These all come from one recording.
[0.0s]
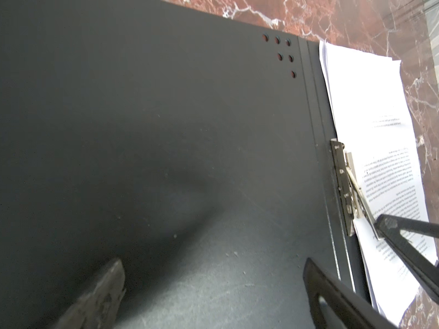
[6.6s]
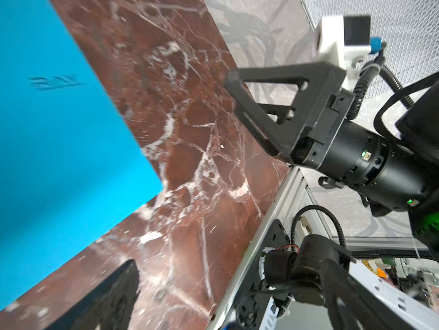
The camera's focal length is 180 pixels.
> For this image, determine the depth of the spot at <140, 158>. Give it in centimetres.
25.6 cm
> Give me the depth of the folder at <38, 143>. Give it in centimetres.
19.4 cm
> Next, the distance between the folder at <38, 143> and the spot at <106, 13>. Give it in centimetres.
20.9 cm
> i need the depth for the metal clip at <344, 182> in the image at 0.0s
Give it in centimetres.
21.0 cm
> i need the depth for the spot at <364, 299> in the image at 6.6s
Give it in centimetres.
6.4 cm
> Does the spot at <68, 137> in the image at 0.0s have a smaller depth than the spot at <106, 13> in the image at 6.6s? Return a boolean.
true
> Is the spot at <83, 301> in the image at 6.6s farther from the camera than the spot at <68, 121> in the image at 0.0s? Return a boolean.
false
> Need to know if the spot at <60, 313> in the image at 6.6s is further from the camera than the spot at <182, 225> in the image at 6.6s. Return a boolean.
false
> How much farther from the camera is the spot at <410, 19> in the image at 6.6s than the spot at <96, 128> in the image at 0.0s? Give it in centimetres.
21.0 cm
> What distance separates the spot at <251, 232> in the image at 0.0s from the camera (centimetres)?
14.2 cm
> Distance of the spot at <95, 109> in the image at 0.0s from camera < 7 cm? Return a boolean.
false
